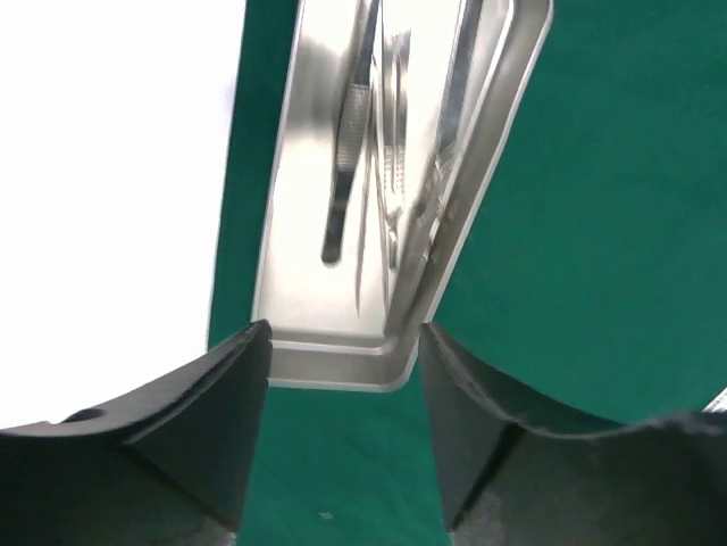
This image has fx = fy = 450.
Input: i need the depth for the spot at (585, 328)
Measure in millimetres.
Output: 287
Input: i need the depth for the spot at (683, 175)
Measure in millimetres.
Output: 233
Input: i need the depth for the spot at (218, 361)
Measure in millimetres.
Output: 105
